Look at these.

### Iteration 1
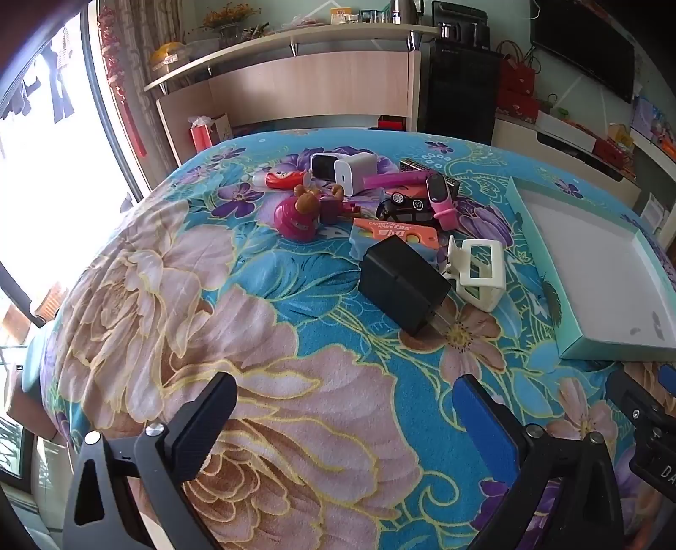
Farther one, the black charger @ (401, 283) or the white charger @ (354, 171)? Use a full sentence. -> Comparing how far the black charger @ (401, 283) and the white charger @ (354, 171) are from the camera, the farther is the white charger.
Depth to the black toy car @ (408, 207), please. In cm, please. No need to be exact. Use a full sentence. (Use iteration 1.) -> The black toy car @ (408, 207) has a depth from the camera of 21 cm.

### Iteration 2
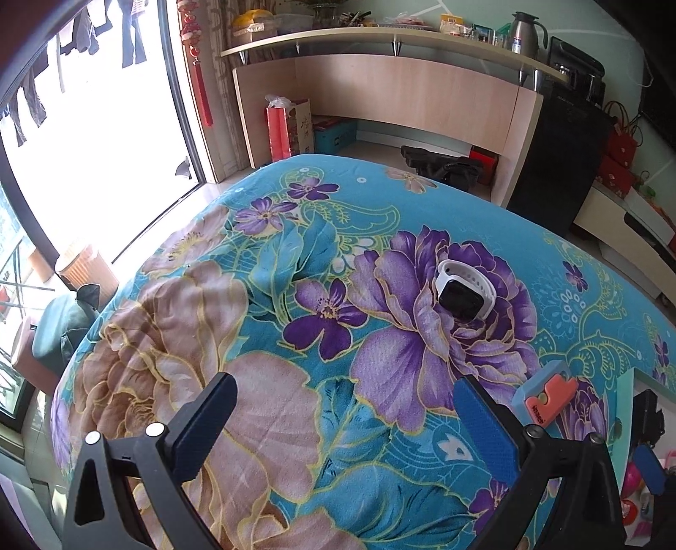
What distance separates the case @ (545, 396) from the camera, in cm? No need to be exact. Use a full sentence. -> The z-distance from the camera to the case @ (545, 396) is 15 cm.

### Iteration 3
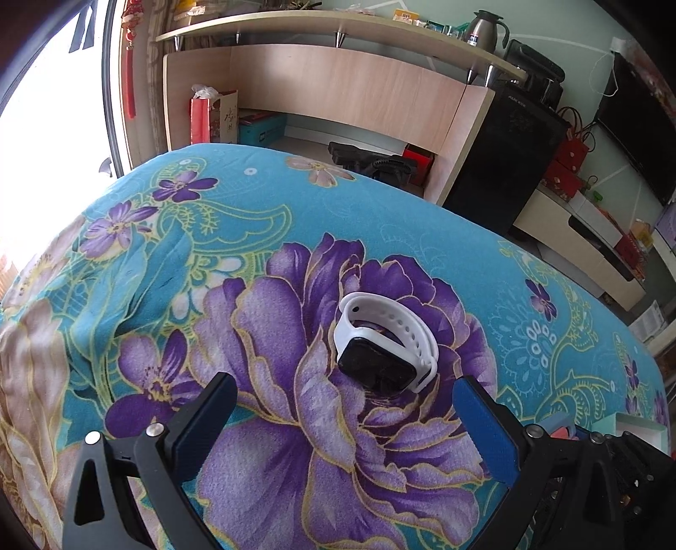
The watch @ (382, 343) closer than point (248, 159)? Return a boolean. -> True
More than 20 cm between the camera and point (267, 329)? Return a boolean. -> False
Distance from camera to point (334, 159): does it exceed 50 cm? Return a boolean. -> True
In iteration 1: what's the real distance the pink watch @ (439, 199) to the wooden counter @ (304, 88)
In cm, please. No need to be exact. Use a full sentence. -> Measured point to point, the pink watch @ (439, 199) and the wooden counter @ (304, 88) are 144 cm apart.
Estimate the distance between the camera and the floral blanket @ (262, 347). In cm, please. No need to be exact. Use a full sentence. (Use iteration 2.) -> The floral blanket @ (262, 347) appears at a camera distance of 19 cm.
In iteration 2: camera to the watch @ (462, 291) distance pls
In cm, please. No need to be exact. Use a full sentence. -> Looking through the camera, the watch @ (462, 291) is about 20 cm away.
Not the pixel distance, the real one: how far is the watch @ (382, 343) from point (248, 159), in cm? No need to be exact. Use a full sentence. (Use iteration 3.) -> The actual distance between the watch @ (382, 343) and point (248, 159) is close to 25 cm.
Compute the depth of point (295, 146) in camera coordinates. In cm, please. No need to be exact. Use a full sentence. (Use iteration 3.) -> From where the picture was taken, point (295, 146) is about 126 cm away.
